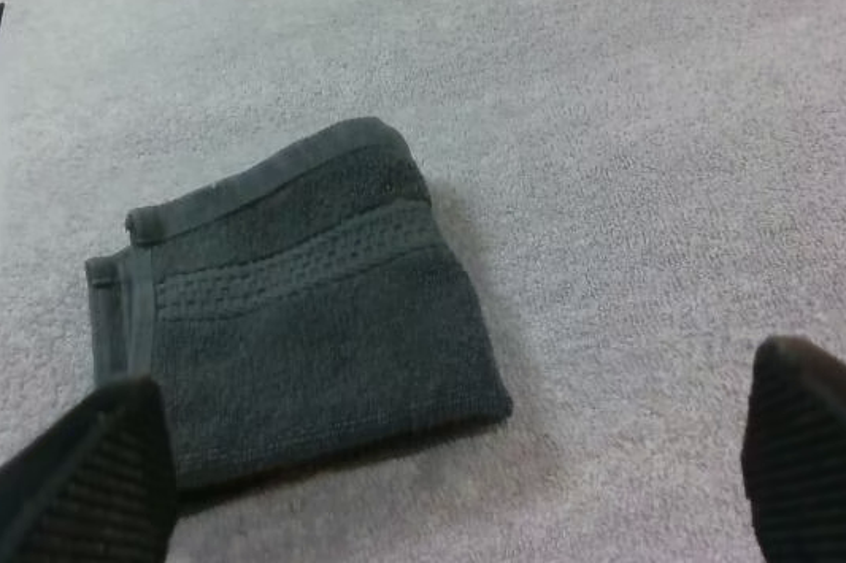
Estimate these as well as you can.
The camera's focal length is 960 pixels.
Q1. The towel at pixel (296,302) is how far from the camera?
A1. 35.7 cm

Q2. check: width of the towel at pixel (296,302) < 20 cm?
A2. Yes

